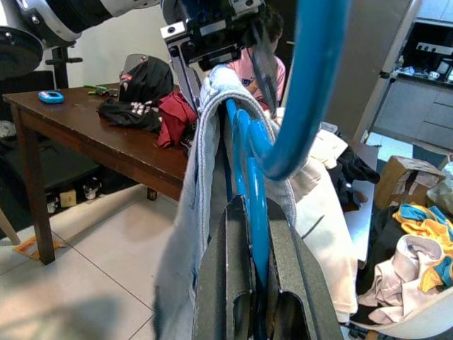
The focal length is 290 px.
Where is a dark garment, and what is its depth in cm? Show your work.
Pixel: (148, 81)
Endpoints: (121, 79), (173, 79)
Size in pixels = 173 - 121 = 52 px
Actual size ≈ 15.2 cm
Depth = focal length × actual size / size in pixels = 290 × 15.2 / 52 = 84.8 cm
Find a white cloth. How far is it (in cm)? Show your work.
Pixel: (395, 290)
Endpoints: (370, 320), (438, 244)
Size in pixels = √((438 - 370)² + (320 - 244)²) = 102 px
Actual size ≈ 22.6 cm
Depth = focal length × actual size / size in pixels = 290 × 22.6 / 102 = 64.3 cm
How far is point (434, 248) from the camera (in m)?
0.635
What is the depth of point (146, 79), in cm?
80.4
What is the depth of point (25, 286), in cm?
103.8
